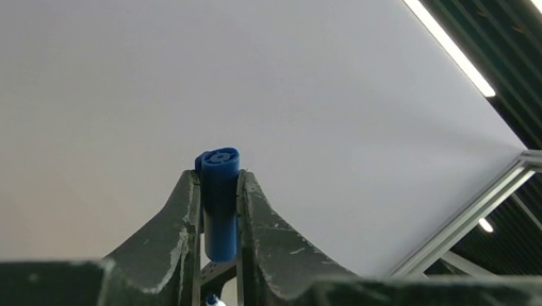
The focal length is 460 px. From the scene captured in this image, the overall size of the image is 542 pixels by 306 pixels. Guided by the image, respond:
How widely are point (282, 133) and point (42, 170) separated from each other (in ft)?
1.497

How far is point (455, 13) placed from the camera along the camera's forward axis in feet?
9.203

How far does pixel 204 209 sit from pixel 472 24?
2983 millimetres

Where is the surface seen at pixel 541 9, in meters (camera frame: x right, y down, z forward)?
(1.231, -0.665, 2.196)

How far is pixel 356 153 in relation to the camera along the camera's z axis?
0.899 meters

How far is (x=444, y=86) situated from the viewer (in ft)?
3.004

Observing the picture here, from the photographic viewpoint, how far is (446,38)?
118.88 inches

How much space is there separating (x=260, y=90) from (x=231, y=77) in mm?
60

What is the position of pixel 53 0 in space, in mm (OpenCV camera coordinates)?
(-407, -286, 802)

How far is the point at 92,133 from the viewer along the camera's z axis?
2.715ft

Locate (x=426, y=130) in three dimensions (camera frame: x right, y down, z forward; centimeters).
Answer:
(29.4, -4.6, 91.6)

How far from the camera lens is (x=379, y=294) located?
1.38 inches

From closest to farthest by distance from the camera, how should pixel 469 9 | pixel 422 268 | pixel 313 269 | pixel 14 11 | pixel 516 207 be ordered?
1. pixel 313 269
2. pixel 14 11
3. pixel 422 268
4. pixel 469 9
5. pixel 516 207

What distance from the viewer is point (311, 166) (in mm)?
889

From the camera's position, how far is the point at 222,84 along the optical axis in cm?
85.6

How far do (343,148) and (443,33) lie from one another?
244.5cm

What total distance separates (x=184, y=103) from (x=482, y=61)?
2.588m

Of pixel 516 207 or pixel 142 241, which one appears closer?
pixel 142 241

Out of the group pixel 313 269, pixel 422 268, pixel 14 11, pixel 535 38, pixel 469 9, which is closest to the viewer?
pixel 313 269

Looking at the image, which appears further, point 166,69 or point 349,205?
point 349,205

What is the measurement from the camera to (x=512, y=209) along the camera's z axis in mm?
4081

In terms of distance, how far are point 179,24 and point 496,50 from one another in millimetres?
2455

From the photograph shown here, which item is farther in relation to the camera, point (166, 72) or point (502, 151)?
point (502, 151)
